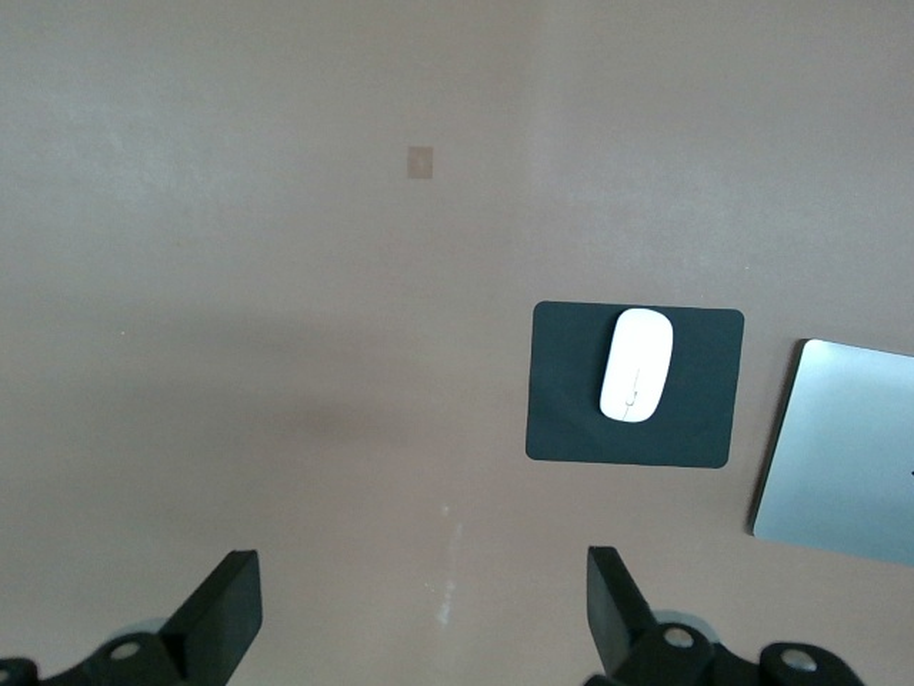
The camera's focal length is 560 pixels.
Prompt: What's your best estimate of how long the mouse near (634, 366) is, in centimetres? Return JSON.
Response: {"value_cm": 11.1}

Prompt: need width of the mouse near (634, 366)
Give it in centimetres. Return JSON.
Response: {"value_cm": 6.0}

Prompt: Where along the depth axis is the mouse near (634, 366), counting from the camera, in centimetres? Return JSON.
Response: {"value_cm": 53.7}

